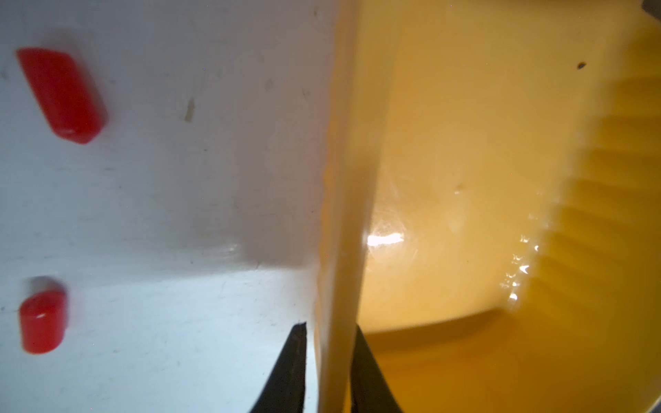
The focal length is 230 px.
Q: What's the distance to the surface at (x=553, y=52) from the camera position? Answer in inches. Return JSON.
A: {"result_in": 4.1}
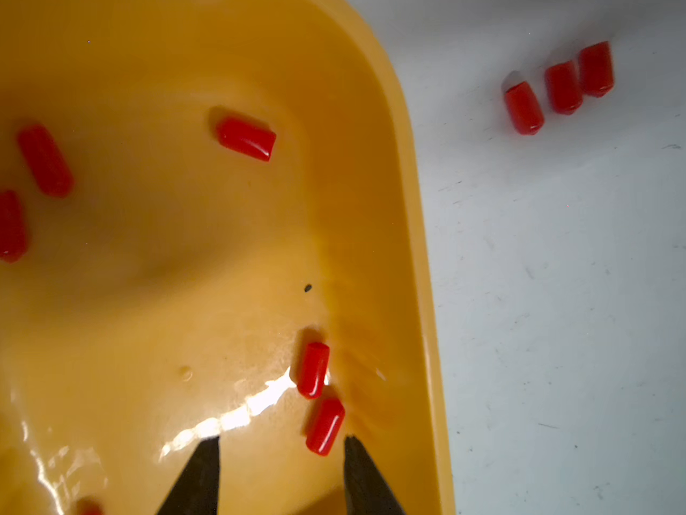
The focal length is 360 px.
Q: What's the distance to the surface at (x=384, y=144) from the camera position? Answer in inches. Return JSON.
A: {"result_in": 4.1}
